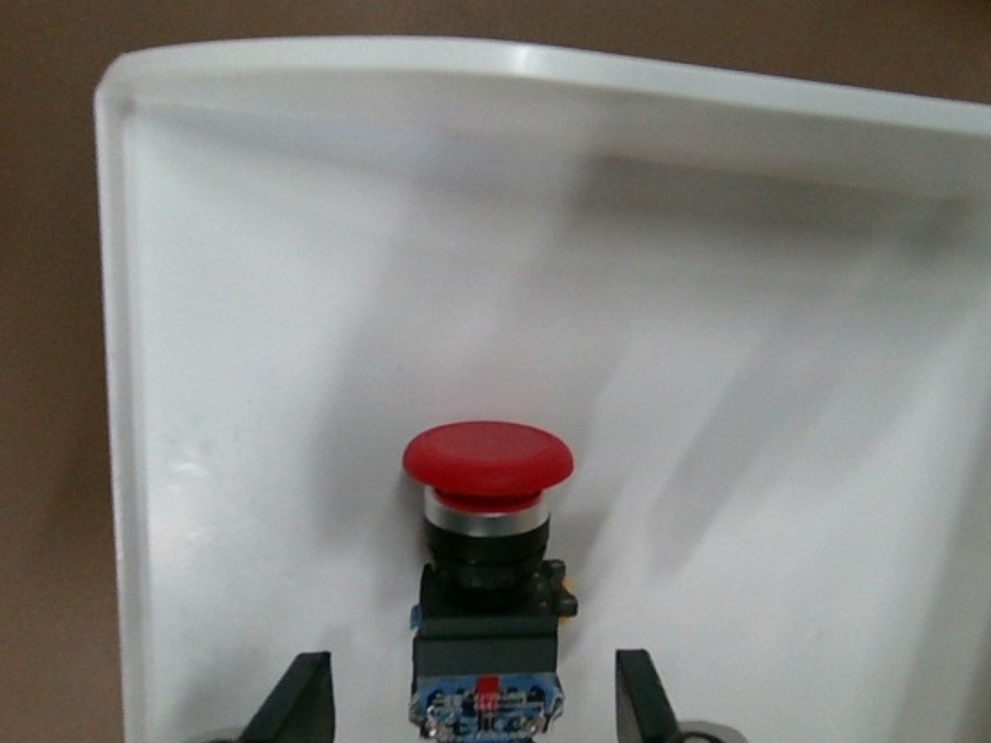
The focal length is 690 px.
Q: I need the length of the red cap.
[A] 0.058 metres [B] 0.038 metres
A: B
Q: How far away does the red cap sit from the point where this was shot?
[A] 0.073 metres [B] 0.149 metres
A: B
